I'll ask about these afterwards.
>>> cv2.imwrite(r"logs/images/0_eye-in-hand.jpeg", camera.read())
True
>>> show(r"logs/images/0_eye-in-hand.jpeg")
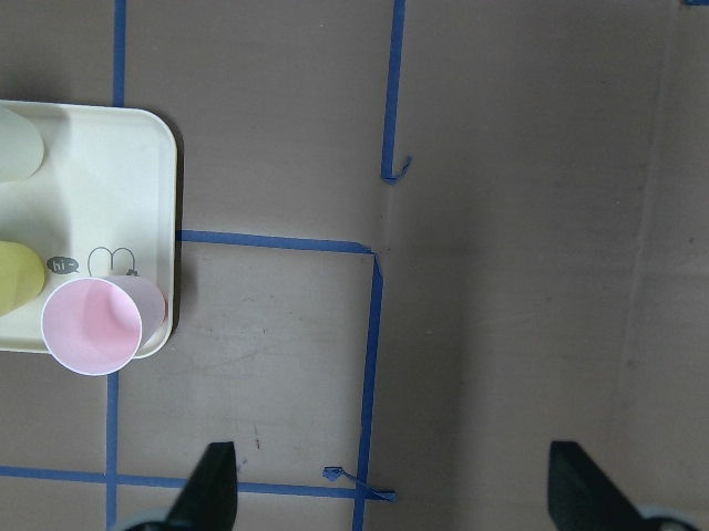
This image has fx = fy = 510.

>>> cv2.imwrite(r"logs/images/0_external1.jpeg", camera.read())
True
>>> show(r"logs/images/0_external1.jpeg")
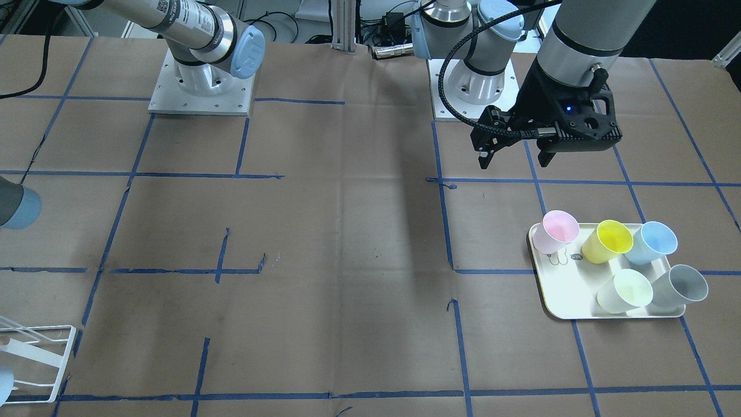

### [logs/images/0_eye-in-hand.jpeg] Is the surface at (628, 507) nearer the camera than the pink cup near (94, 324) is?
Yes.

